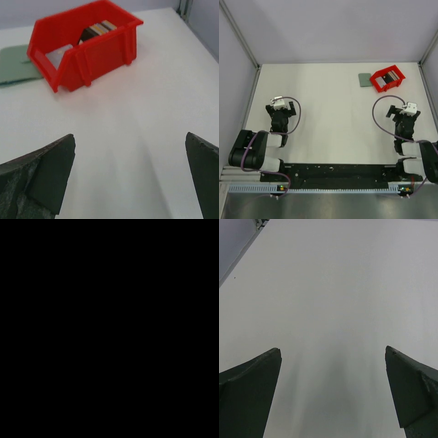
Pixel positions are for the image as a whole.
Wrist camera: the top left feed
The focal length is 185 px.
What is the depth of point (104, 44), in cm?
29.3
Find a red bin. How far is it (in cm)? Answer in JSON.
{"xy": [103, 48], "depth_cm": 29.5}
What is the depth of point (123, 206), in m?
0.206
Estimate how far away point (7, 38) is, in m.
0.416
